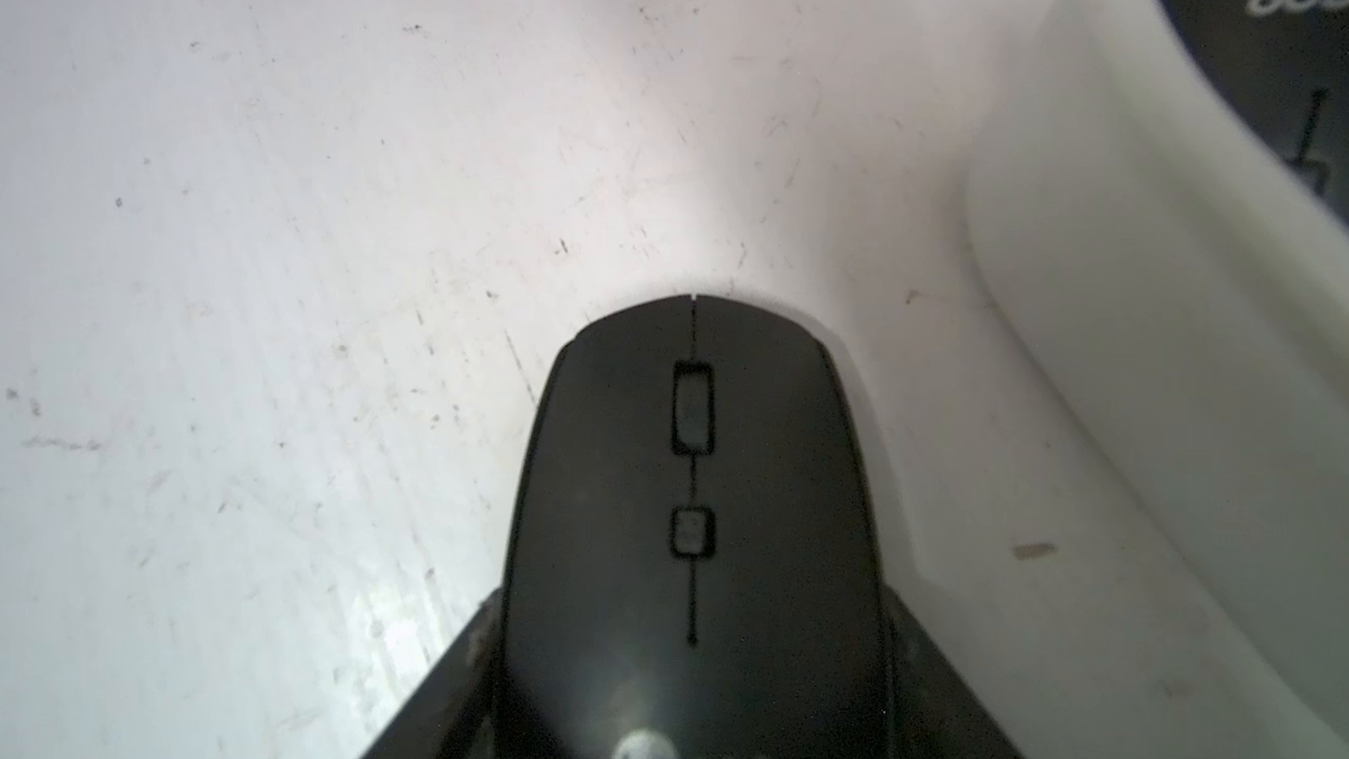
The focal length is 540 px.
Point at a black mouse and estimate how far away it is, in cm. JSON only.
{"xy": [695, 670], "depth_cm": 7.1}
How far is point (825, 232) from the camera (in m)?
0.126
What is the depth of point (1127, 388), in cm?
8.6
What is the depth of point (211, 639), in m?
0.099
